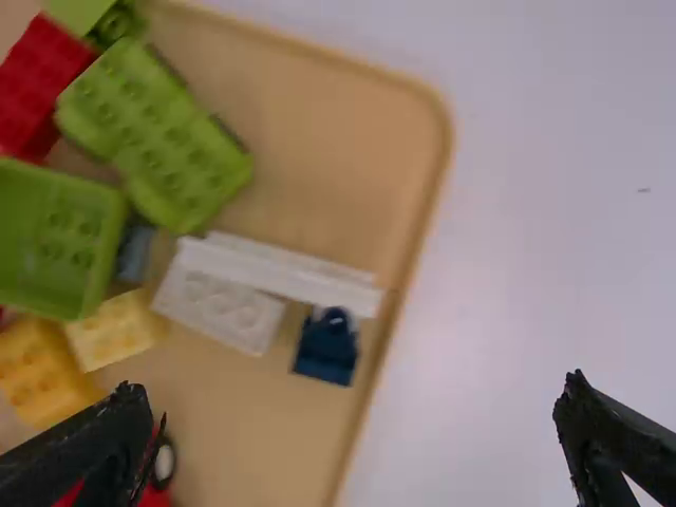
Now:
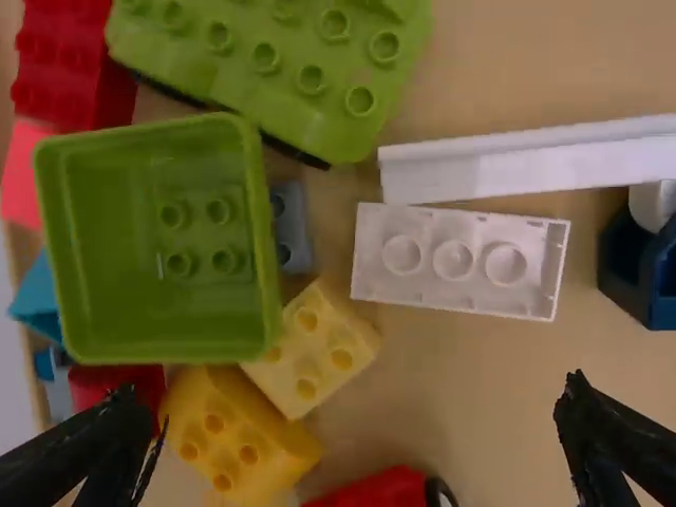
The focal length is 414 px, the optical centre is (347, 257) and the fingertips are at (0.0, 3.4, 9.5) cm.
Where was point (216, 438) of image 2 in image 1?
[23, 369]
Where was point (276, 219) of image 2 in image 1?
[124, 244]
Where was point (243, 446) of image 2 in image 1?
[42, 379]
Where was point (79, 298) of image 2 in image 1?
out of view
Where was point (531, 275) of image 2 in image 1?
[257, 328]
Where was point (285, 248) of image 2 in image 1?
[124, 264]
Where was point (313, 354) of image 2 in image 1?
[113, 333]
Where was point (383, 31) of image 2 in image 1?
[218, 173]
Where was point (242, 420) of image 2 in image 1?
[48, 362]
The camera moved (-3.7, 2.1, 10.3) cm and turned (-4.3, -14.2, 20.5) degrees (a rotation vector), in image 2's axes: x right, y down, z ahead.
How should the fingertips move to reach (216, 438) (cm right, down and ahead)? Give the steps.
In image 1: (23, 369)
Lens distortion: small
Corrected for the turn = (23, 369) rotated by (4.3, 14.2, -20.5) degrees = (210, 398)
Parallax in y = 398 − 438 = -40 px
Pixels from centre = 398 − 257 = 141 px
Depth = (focal length × move down − pixels from centre × move ahead) / parallax = (414 × 2.1 − 141 × 10.3) / (-40) = (869.4 − 1452.3) / (-40) = -582.9 / (-40) = 14.6 cm
Right of the camera = (x − centre x) × depth / focal length = (216 − 347) × 14.6 / 414 = -4.6 cm
Down from the camera = (y − centre y) × depth / focal length = (438 − 257) × 14.6 / 414 = 6.4 cm
From the fingertips = (right, down, depth) − fingertips = (-4.6, 6.4, 14.6) − (0.0, 3.4, 9.5) = (-4.6, 3.0, 5.1) cm
Would the fingertips close on that exact spot? no
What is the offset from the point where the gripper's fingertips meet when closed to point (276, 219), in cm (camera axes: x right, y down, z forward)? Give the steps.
In image 1: (124, 244)
Lens distortion: small
Corrected for the turn = (124, 244) rotated by (4.3, 14.2, -20.5) degrees = (244, 271)
Parallax in y = 271 − 219 = 52 px
Pixels from centre = 271 − 257 = 14 px
Depth = (focal length × move down − pixels from centre × move ahead) / parallax = (414 × 2.1 − 14 × 10.3) / 52 = (869.4 − 144.2) / 52 = 725.2 / 52 = 13.9 cm
Right of the camera = (x − centre x) × depth / focal length = (276 − 347) × 13.9 / 414 = -2.4 cm
Down from the camera = (y − centre y) × depth / focal length = (219 − 257) × 13.9 / 414 = -1.3 cm
From the fingertips = (right, down, depth) − fingertips = (-2.4, -1.3, 13.9) − (0.0, 3.4, 9.5) = (-2.4, -4.7, 4.4) cm
Would the fingertips close on that exact spot? no
